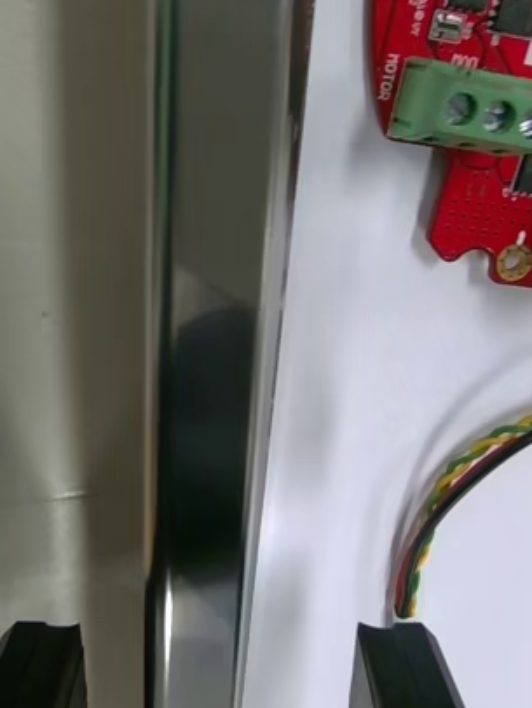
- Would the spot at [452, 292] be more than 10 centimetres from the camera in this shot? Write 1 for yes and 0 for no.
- 1
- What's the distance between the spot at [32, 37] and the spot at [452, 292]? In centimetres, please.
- My estimate is 8.5 centimetres.
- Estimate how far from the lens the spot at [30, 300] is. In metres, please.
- It's 0.105 metres away.
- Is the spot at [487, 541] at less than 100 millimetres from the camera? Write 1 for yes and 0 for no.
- 0
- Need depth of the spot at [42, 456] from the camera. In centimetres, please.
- It's roughly 11.7 centimetres from the lens.
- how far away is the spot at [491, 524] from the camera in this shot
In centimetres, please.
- 16.4 centimetres, roughly.
